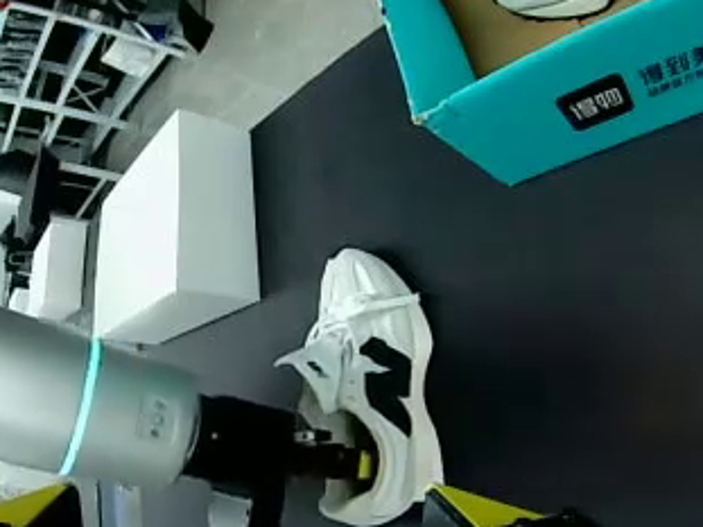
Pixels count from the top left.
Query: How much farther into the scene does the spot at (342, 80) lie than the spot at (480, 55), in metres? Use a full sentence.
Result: Along the optical axis, the spot at (342, 80) is offset behind the spot at (480, 55) by 0.167 meters.
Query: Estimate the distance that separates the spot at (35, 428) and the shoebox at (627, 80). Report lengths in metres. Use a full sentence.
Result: The segment joining the spot at (35, 428) and the shoebox at (627, 80) has a length of 0.455 meters.
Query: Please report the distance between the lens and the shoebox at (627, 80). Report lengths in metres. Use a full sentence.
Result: The shoebox at (627, 80) lies at roughly 0.288 meters from the camera.
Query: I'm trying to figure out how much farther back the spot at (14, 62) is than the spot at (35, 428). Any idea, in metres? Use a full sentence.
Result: Subtracting the depth of the spot at (35, 428) from that of the spot at (14, 62) gives 2.558 meters.
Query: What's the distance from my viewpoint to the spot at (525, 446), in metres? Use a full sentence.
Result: The spot at (525, 446) sits 0.385 meters from the camera.
